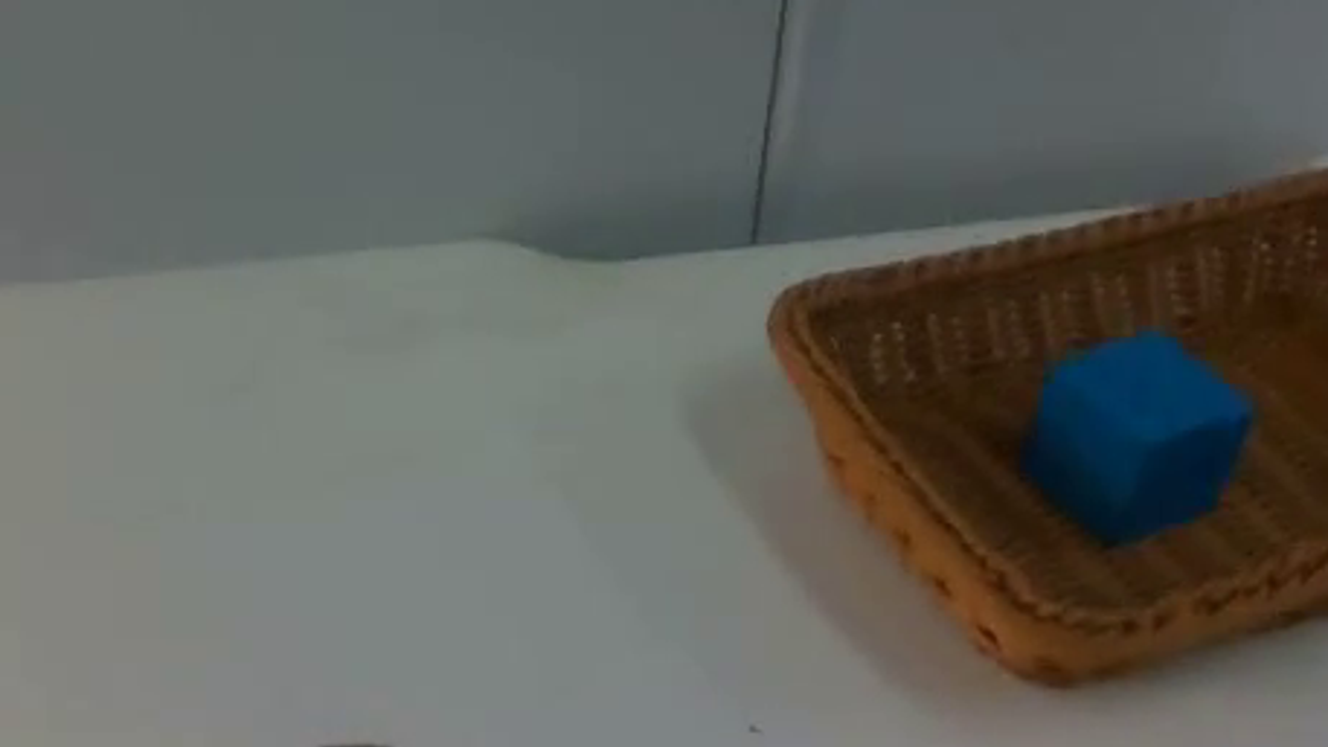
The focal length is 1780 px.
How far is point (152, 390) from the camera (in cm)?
71.9
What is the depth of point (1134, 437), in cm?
60.0
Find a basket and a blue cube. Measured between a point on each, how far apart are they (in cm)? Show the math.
Basket: pixel (919, 358), depth ≈ 68.5 cm
Blue cube: pixel (1140, 431), depth ≈ 59.9 cm
Gap in the image plane ≈ 5.6 cm
Depth gap = 68.5 - 59.9 = 8.6 cm
Distance = √(gap in the image plane² + depth gap²) = √(5.6² + 8.6²) = 10.3 cm
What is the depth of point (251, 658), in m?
0.60
